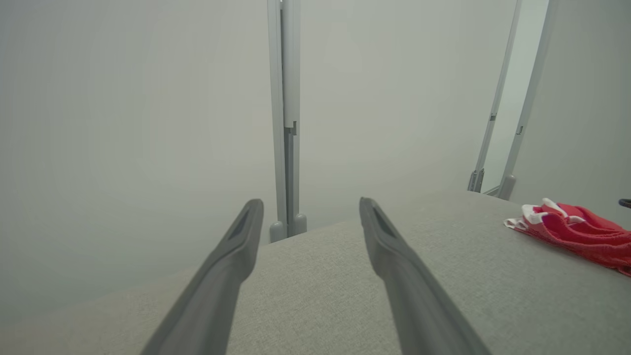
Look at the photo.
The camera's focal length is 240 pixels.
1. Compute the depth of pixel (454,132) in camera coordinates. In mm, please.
974 mm
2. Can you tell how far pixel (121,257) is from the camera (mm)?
476 mm
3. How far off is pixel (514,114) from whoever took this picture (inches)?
39.6 in
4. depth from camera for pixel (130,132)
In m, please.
0.425 m
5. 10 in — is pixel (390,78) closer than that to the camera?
Nope
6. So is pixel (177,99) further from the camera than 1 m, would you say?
Nope
